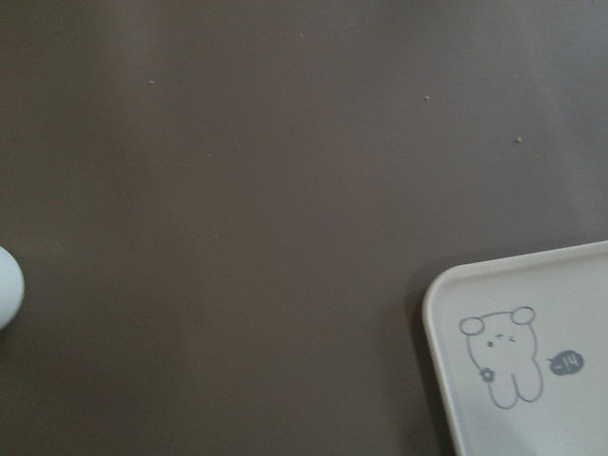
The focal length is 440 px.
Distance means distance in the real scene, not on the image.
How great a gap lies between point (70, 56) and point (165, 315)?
187 millimetres

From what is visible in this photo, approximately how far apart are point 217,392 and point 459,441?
15.8 cm

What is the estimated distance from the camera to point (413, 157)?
0.330 meters

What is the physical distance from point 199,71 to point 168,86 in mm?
24

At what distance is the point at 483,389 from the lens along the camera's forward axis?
30.1 centimetres

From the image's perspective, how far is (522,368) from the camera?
1.015 feet

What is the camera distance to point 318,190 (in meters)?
0.311

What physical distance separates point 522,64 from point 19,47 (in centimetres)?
37.8

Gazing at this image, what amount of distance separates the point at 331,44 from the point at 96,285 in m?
0.239

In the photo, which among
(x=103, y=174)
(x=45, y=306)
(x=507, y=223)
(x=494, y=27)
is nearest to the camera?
(x=45, y=306)

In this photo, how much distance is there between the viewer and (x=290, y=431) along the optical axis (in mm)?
275

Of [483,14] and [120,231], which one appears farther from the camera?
[483,14]

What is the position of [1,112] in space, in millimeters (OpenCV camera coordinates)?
(-195, -76, 283)

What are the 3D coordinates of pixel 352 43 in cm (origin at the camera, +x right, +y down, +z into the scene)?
(3.7, -14.4, 34.0)

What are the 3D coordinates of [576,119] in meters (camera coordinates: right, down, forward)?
(0.225, -0.092, 0.364)

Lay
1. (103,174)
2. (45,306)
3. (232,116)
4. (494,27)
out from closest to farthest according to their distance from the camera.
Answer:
(45,306) < (103,174) < (232,116) < (494,27)

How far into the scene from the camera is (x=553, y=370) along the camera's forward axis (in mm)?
313

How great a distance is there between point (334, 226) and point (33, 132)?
0.676 feet

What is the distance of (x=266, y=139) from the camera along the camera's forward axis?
1.023 feet

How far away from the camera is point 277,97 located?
0.320 metres

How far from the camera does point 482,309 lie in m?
0.313

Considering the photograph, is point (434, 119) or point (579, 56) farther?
point (579, 56)
